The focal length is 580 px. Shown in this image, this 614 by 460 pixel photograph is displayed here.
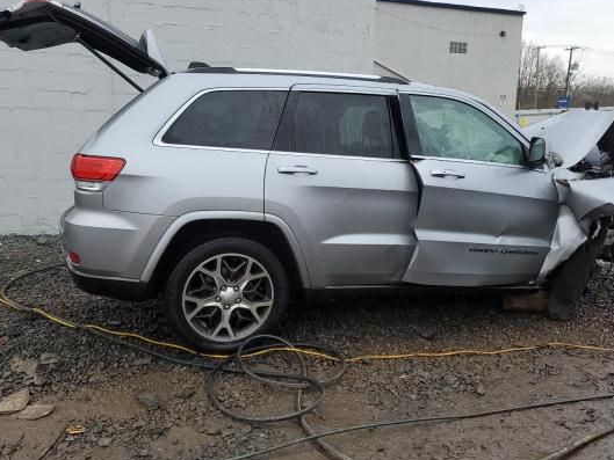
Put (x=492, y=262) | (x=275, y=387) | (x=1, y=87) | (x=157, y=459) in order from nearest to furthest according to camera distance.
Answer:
(x=157, y=459)
(x=275, y=387)
(x=492, y=262)
(x=1, y=87)

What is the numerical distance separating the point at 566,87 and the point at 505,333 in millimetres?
60242

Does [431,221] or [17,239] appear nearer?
[431,221]

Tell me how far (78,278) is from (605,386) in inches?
136

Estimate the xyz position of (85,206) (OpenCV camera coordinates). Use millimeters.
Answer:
(-1407, -147, 3689)

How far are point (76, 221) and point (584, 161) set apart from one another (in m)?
4.00

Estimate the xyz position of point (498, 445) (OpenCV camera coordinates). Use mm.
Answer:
(1003, 1131, 3060)

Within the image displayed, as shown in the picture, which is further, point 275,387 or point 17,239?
point 17,239

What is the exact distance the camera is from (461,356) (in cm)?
411

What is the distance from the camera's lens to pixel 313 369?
387cm

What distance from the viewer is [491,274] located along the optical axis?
4.31m

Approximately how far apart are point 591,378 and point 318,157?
232 centimetres

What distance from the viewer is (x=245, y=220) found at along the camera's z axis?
3.80m

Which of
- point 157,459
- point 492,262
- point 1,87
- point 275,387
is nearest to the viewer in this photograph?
point 157,459

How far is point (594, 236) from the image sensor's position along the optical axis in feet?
15.0

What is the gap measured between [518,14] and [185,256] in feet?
77.9

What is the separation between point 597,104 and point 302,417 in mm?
3820

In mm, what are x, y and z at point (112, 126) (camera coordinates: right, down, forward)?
(-1265, -670, 3768)

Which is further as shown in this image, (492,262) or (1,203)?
(1,203)

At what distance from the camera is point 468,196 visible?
13.5 ft

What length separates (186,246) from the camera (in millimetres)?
3811

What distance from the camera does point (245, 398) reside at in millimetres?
3487

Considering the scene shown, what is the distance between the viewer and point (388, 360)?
4.01 m
